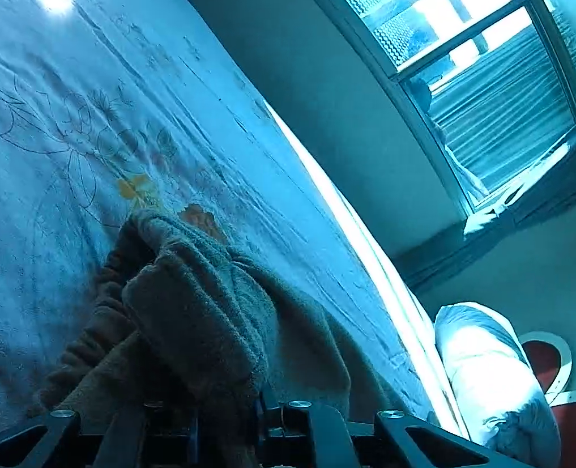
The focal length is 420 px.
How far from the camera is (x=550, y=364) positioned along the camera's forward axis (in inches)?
59.57

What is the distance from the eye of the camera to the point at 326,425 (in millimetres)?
89

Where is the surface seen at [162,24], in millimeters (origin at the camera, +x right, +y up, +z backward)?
(-193, 354, -621)

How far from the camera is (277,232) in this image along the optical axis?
0.480 meters

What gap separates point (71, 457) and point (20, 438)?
12mm

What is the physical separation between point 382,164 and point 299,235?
1.341 m

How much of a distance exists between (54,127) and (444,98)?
2144 mm

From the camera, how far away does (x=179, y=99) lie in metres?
0.463

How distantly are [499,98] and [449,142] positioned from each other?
38.4cm

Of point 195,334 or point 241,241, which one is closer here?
point 195,334

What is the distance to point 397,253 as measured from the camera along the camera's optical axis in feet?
6.631

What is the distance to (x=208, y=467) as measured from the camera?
0.372 ft

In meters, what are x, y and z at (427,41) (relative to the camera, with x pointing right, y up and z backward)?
(0.650, 0.876, -1.717)

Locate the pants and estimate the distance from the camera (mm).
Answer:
(199,322), 120 mm

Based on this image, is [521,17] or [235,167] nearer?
[235,167]

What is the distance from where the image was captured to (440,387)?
0.942 metres

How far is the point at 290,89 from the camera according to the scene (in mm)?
1604

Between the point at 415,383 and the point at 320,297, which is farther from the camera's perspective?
the point at 415,383
